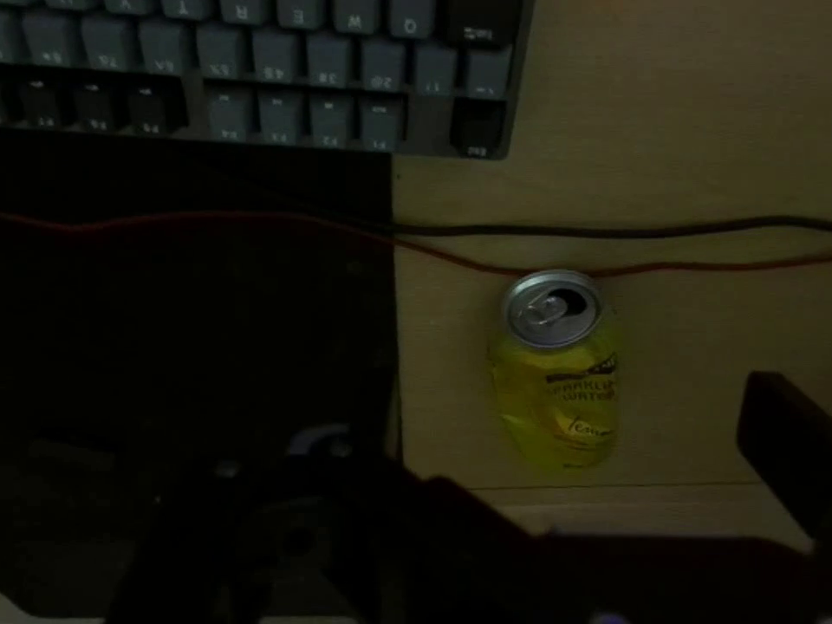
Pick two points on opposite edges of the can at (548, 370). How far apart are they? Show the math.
Physical span ≈ 7.2 cm
Edges: (486, 370), (619, 370)
Span in the image = 619 - 486 = 133 px
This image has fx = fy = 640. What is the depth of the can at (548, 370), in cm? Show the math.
Distance = focal length * physical span / span in the image = 640 * 7.2 / 133 = 34.6 cm
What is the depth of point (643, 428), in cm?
46.3
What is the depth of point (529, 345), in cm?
32.4
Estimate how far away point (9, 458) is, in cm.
46.8
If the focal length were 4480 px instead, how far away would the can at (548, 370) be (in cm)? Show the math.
Distance = focal length * physical span / span in the image = 4480 * 7.2 / 133 = 242.5 cm
